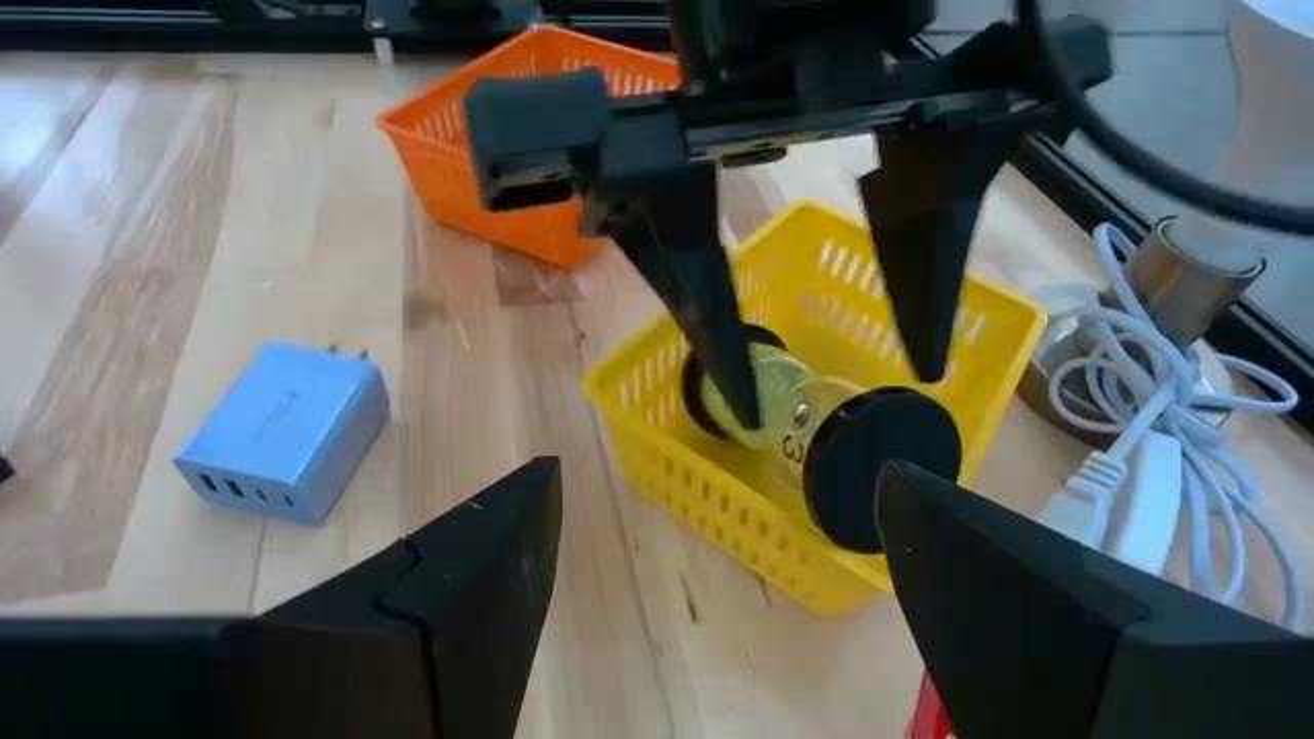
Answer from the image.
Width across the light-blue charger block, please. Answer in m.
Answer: 0.050 m
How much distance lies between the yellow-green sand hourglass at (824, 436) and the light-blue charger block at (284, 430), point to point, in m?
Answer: 0.175 m
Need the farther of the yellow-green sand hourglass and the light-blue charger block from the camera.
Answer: the light-blue charger block
